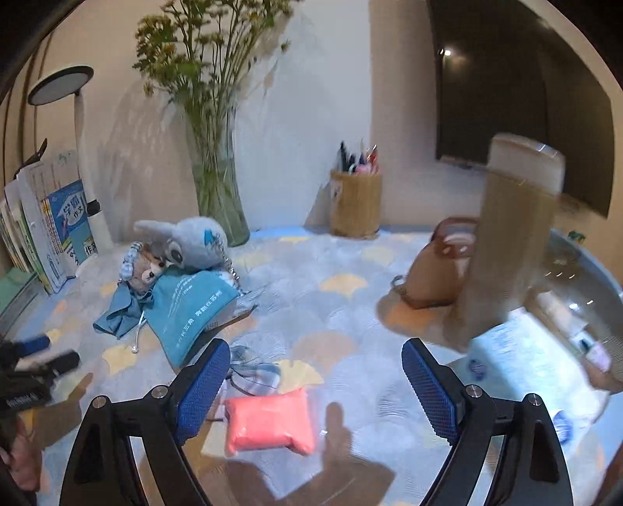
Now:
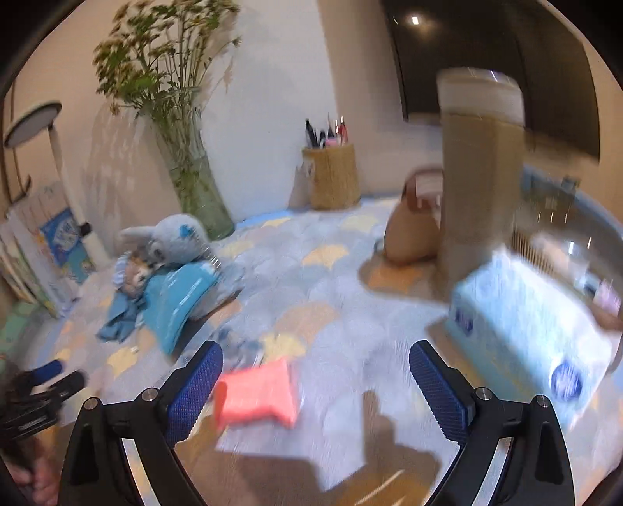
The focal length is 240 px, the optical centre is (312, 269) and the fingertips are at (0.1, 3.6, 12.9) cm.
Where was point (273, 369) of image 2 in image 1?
[290, 396]
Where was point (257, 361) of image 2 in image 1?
[274, 386]
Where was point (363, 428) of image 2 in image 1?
[377, 460]
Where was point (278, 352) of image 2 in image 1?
[295, 379]
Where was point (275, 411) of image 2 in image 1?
[291, 438]
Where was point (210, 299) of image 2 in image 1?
[226, 312]
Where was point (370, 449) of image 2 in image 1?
[383, 480]
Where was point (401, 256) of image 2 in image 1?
[421, 298]
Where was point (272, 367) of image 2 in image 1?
[289, 393]
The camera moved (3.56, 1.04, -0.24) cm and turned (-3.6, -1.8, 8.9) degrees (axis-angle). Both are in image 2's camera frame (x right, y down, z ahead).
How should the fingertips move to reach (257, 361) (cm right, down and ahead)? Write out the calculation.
Same point in image 1: (274, 386)
Lens distortion: small
With the camera's turn undone = (274, 386) rotated by (3.6, 1.8, -8.9) degrees = (299, 371)
Parallax in x = 299 - 257 = 42 px
Pixels from centre = 299 - 312 = -13 px
Depth = (focal length * move right - pixels from centre * move ahead) / parallax = (240 * 3.56 - (-13) * (-0.24)) / 42 = (854.4 - 3.12) / 42 = 851.28 / 42 = 20.3 cm
Right of the camera ≈ -4.9 cm
Down from the camera ≈ 8.4 cm
From the fingertips = (right, down, depth) - fingertips = (-4.9, 8.4, 20.3) - (0.1, 3.6, 12.9) = (-5.0, 4.8, 7.4) cm
Between the fingers? no
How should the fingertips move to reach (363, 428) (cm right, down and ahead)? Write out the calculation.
Same point in image 1: (377, 460)
Lens distortion: too large to triangulate
Estimated depth ≈ 13.7 cm
Right of the camera ≈ 3.6 cm
Down from the camera ≈ 11.0 cm
From the fingertips = (right, down, depth) - fingertips = (3.6, 11.0, 13.7) - (0.1, 3.6, 12.9) = (3.5, 7.4, 0.8) cm
Between the fingers? no
